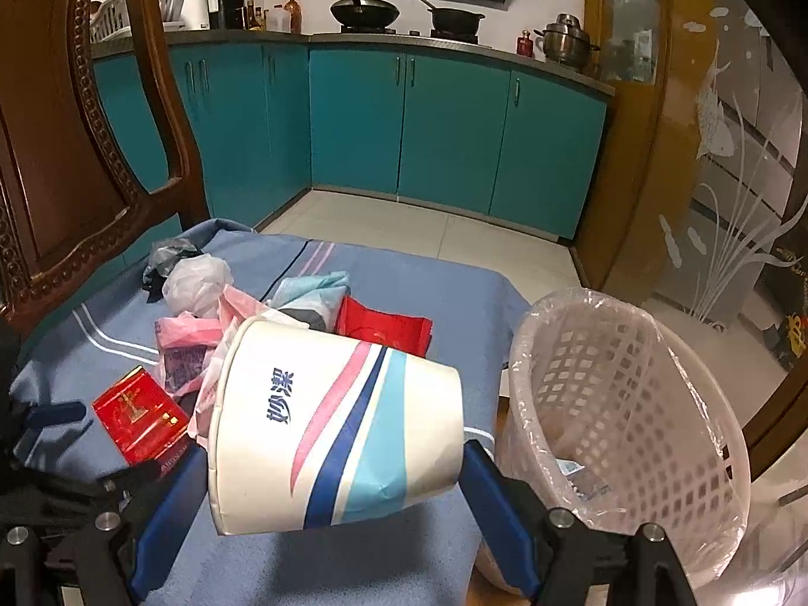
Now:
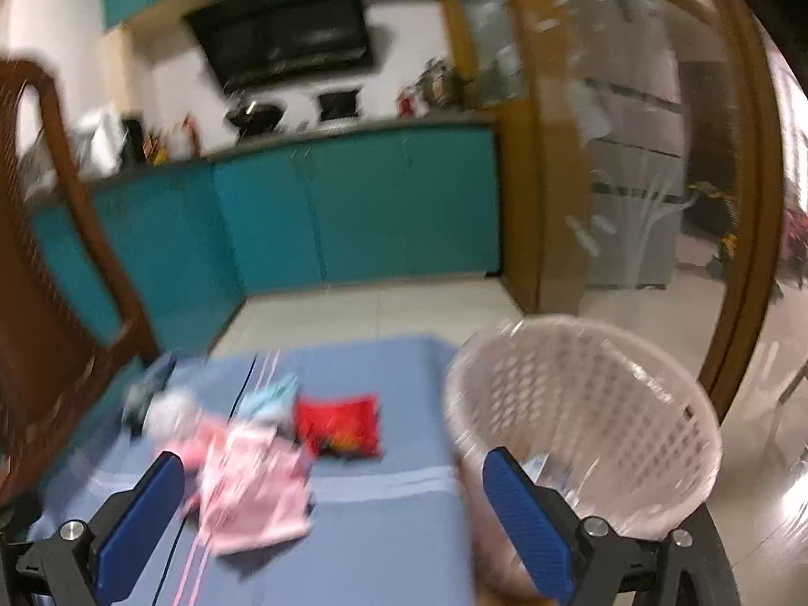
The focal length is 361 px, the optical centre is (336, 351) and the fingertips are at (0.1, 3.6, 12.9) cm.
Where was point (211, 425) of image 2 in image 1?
[238, 301]
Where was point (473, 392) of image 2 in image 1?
[538, 352]
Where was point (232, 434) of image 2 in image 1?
[260, 316]
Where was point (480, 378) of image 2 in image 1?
[549, 341]
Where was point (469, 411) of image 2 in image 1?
[529, 370]
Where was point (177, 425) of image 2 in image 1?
[199, 295]
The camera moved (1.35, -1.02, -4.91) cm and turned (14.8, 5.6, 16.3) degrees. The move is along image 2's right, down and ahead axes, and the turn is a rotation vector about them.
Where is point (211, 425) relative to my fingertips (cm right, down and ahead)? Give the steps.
Match in image 1: (238, 301)
Lens distortion: too large to triangulate
Depth: about 30.3 cm
Right of the camera: about -11.1 cm
Down from the camera: about 6.6 cm
From the fingertips = (right, down, depth) - fingertips = (-11.1, 6.6, 30.3) - (0.1, 3.6, 12.9) = (-11.2, 3.0, 17.4) cm
Between the fingers? no
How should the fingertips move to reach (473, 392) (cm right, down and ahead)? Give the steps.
Match in image 1: (538, 352)
Lens distortion: too large to triangulate
Depth: about 33.0 cm
Right of the camera: about 13.2 cm
Down from the camera: about 4.0 cm
From the fingertips = (right, down, depth) - fingertips = (13.2, 4.0, 33.0) - (0.1, 3.6, 12.9) = (13.1, 0.4, 20.1) cm
Between the fingers? no
